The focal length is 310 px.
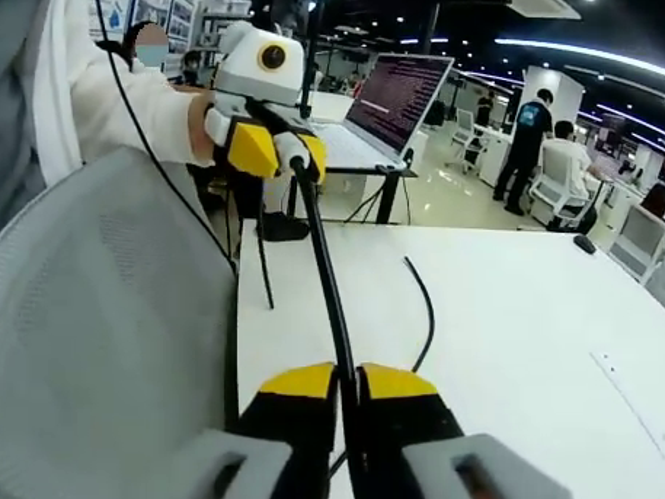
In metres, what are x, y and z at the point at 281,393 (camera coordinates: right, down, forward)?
(-0.016, 0.044, 0.086)

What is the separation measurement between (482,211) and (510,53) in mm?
3666

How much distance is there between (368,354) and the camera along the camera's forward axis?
37.4 centimetres

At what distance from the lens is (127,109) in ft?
0.801

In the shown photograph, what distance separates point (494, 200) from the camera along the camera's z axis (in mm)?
3235

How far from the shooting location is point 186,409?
0.767 ft

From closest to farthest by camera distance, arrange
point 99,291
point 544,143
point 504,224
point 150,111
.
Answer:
point 99,291, point 150,111, point 544,143, point 504,224

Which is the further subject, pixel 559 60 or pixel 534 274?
pixel 559 60

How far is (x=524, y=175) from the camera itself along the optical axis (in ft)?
9.252

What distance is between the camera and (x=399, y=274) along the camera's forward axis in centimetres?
52.9

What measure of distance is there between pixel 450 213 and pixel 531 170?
3.943ft

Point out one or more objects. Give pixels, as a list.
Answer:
- cable (322,256)

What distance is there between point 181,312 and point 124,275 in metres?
0.083

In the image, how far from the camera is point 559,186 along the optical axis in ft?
6.573

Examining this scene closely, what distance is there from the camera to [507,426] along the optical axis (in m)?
0.282

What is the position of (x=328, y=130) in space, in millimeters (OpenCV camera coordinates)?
(-14, -308, 751)

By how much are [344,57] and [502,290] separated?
4669 mm

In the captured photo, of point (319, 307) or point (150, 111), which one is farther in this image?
point (319, 307)
